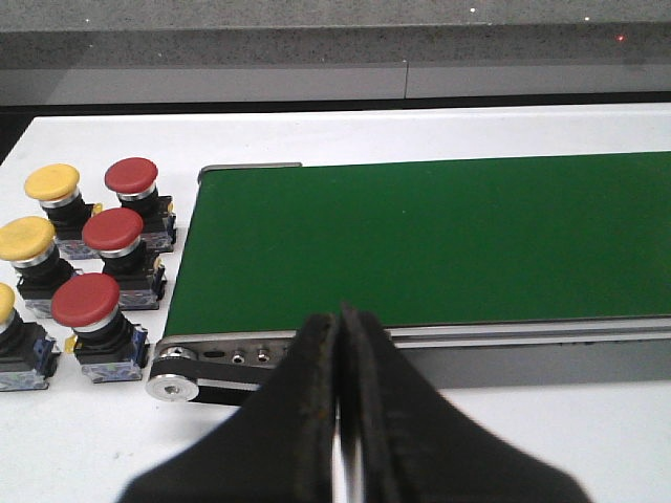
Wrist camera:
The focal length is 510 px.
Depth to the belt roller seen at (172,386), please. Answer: Approx. 277 millimeters
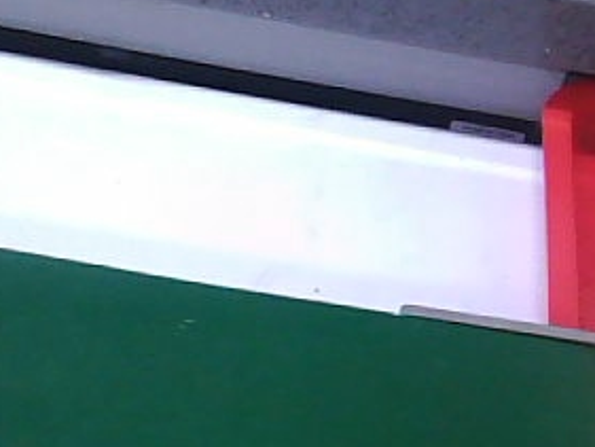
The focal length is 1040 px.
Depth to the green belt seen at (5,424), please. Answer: Approx. 328 millimeters
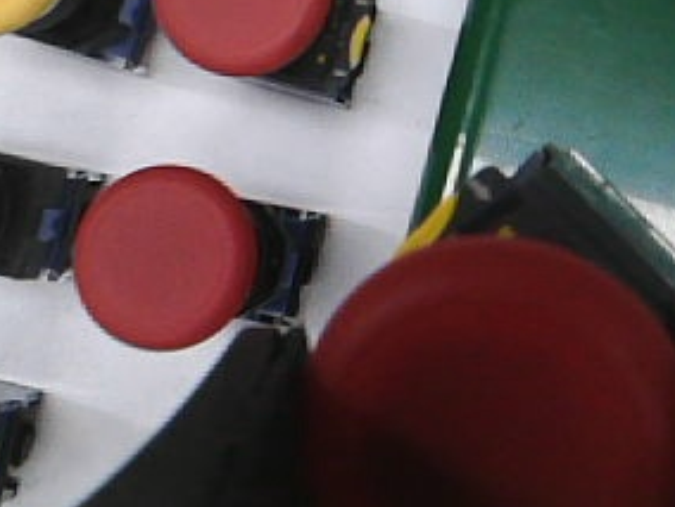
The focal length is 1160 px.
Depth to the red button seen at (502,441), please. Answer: Approx. 108 millimeters
